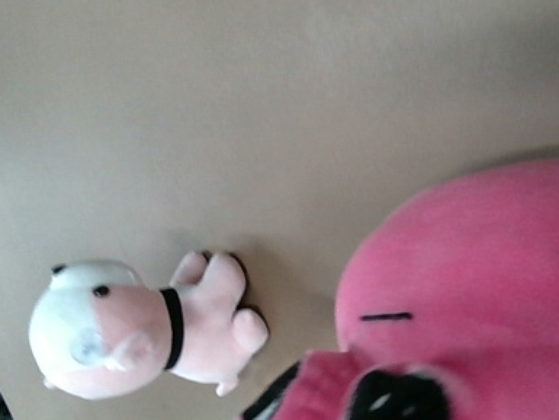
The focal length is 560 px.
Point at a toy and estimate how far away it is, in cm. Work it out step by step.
Position in the image: (103, 332)
Opposite edges: (29, 328), (263, 322)
Size in the image = sqrt((263 - 29)**2 + (328 - 322)**2) = 234 px
True size ~ 18.4 cm
Depth = focal length * true size / size in the image = 560 * 18.4 / 234 = 44.0 cm
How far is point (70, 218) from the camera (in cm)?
73.0
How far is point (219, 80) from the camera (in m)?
0.430
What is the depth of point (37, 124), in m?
0.684
